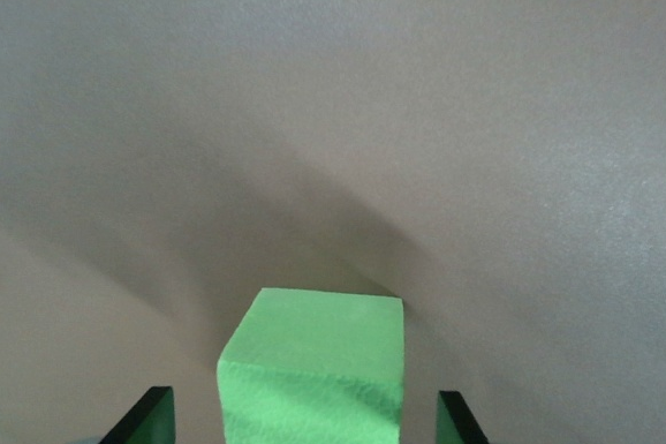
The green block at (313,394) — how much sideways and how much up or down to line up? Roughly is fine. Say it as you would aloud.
Right: zero centimetres / up: two centimetres
